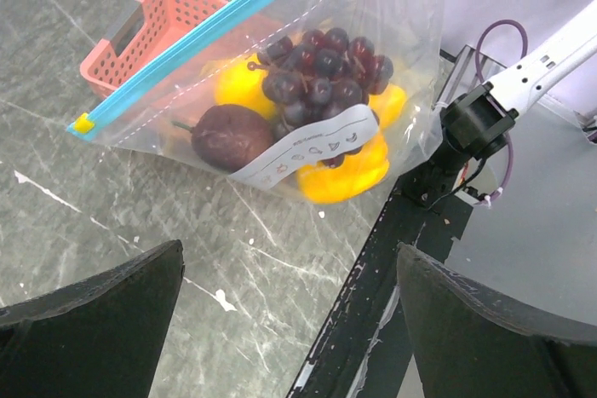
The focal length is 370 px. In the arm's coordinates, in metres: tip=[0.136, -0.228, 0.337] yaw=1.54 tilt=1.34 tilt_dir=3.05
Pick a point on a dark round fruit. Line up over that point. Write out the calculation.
Dark round fruit: at (232, 136)
Where the gripper would land: (239, 336)
Gap right in the image ≈ -0.030 m
Gap up in the image ≈ 0.120 m
Image right, in the arm's axes = (cos(yaw), sin(yaw)) = (cos(1.54), sin(1.54)) = (0.031, 1.000)
Image up, in the arm's axes = (-sin(yaw), cos(yaw)) = (-1.000, 0.031)
Move = gap right * image right + gap up * image up = -0.030 * (0.031, 1.000) + 0.120 * (-1.000, 0.031) = (-0.121, -0.026) m
Goal = tip + move = (0.136, -0.228) + (-0.121, -0.026) = (0.015, -0.254) m
Length of the move = sqrt((-0.121)^2 + (-0.026)^2) = 0.124 m
Lined up before the move (within 0.02 m)? 0.124 >= 0.02, so no
